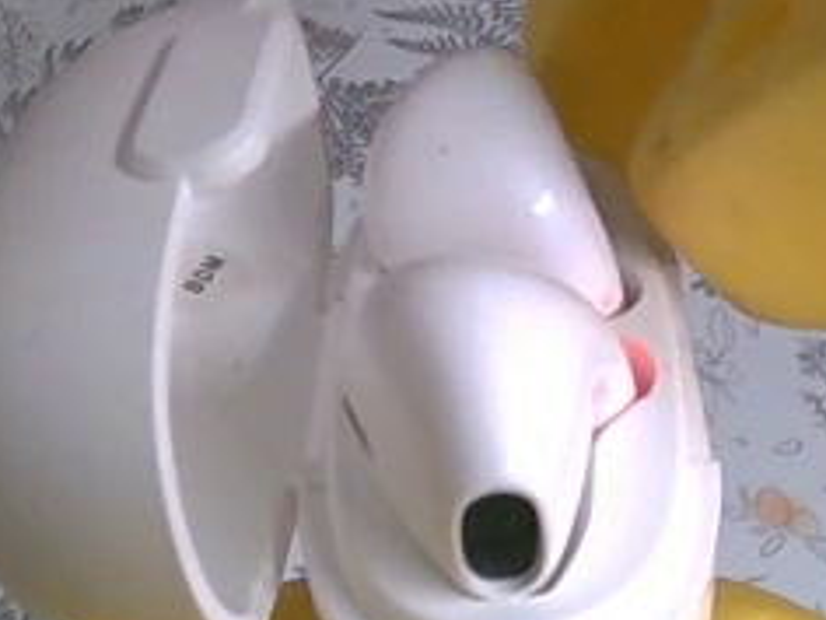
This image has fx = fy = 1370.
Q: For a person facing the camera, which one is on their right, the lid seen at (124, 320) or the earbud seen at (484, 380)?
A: the lid
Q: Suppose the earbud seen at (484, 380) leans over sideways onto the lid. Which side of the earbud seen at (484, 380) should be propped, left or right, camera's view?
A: left
